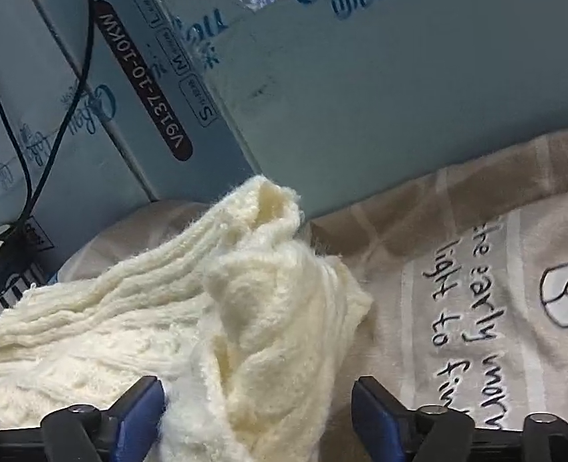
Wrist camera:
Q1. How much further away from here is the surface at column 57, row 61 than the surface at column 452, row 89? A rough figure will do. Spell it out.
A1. sixty-four millimetres

